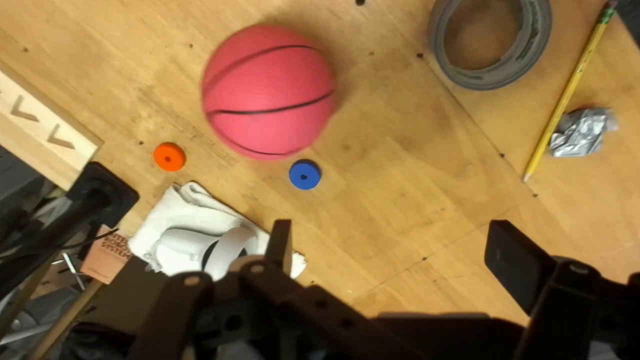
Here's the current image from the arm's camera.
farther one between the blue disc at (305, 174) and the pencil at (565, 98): blue disc
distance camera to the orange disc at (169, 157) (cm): 45.4
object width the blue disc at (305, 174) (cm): 3.8
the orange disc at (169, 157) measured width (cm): 3.8
